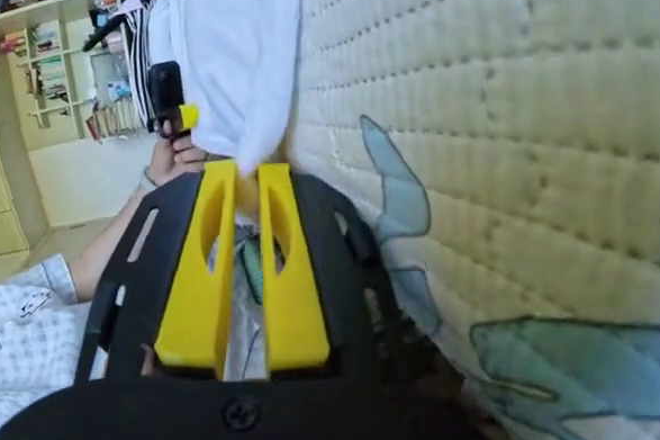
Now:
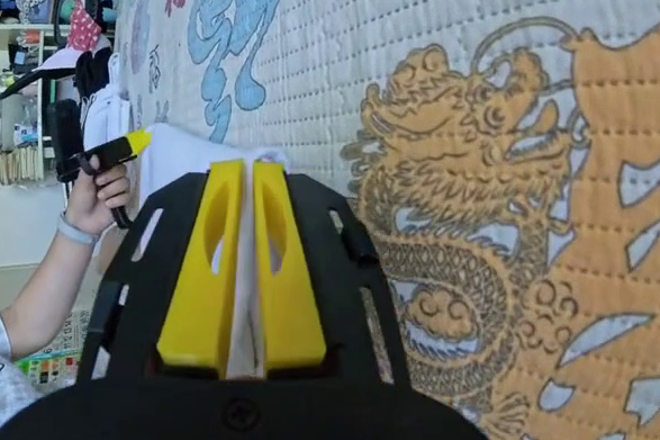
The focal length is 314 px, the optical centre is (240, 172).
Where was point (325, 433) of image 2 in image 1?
on the gripper
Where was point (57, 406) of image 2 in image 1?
on the gripper
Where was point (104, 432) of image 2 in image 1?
on the gripper
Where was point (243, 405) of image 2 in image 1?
on the gripper
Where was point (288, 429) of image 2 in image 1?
on the gripper
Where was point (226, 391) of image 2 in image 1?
on the gripper
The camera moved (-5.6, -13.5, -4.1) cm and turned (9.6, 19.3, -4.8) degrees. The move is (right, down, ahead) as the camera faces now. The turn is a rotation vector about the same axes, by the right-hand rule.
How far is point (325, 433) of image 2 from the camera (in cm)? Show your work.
Match in image 1: it moves with the camera, so can't triangulate
Depth by eye ~ 4.1 cm
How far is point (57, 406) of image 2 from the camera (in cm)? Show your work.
Match in image 1: it moves with the camera, so can't triangulate
Depth by eye ~ 4.2 cm
